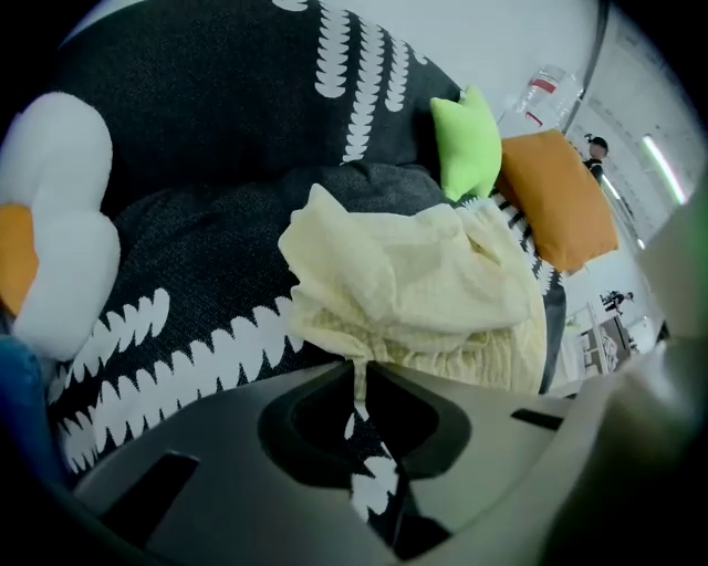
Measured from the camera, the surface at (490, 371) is 12.6 cm away.
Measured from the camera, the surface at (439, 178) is 32.6 cm away.
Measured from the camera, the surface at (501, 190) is 46.2 cm away.
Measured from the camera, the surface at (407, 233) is 19.7 cm away.
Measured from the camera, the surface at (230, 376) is 8.4 cm away.
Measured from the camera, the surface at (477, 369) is 12.7 cm away.
